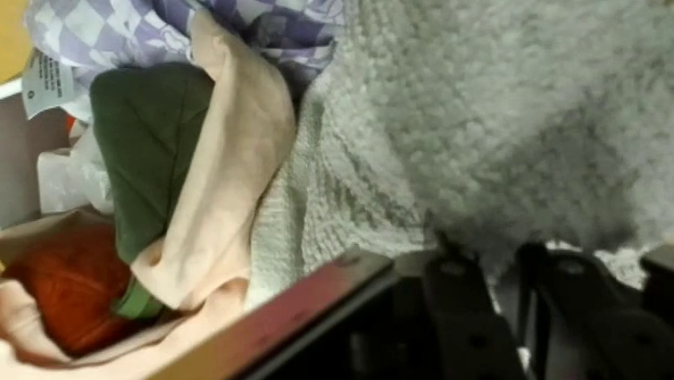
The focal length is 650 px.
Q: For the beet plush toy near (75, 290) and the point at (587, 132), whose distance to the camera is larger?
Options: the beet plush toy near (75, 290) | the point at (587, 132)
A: the beet plush toy near (75, 290)
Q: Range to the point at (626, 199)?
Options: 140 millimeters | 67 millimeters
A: 140 millimeters
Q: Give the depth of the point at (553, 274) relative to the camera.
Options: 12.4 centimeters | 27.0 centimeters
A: 12.4 centimeters
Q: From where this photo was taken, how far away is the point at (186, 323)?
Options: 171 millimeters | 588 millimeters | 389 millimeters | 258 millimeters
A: 258 millimeters
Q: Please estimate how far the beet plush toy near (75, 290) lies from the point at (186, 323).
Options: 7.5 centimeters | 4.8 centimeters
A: 4.8 centimeters
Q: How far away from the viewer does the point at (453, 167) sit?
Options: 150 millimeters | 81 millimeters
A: 150 millimeters
